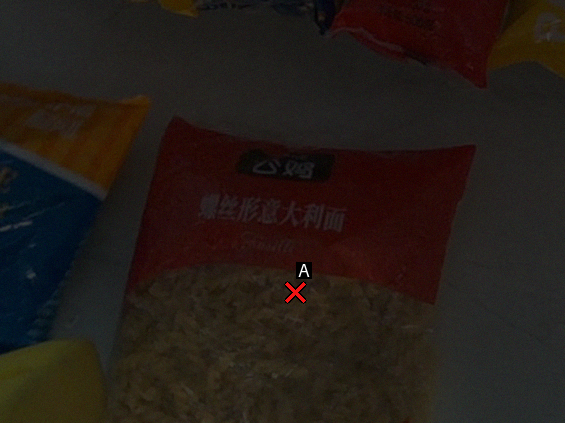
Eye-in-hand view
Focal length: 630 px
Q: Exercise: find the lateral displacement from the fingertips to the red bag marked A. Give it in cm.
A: left 3.3
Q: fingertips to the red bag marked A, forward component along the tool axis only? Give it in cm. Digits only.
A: 17.0
